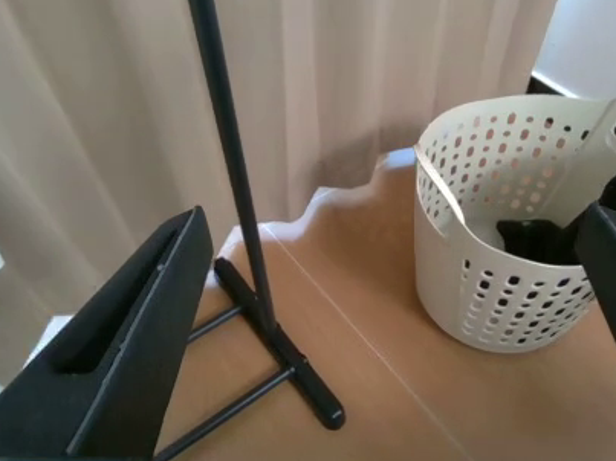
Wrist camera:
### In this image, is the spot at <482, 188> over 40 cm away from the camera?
yep

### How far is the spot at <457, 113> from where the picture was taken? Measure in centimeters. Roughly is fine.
About 86 cm from the camera.

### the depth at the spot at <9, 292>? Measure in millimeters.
That's 822 mm.

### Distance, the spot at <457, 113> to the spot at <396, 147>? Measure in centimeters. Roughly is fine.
It's about 31 cm.

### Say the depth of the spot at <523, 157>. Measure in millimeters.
It's about 947 mm away.

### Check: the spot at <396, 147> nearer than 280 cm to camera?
yep

